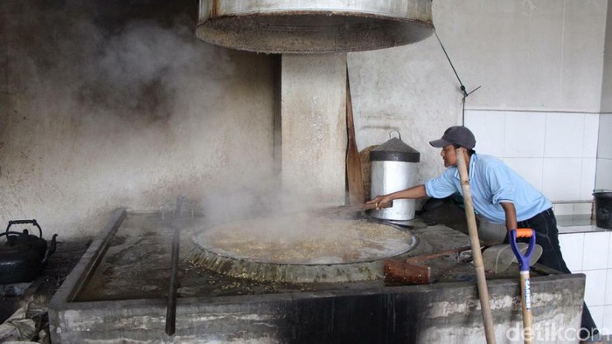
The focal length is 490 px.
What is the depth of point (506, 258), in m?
2.87
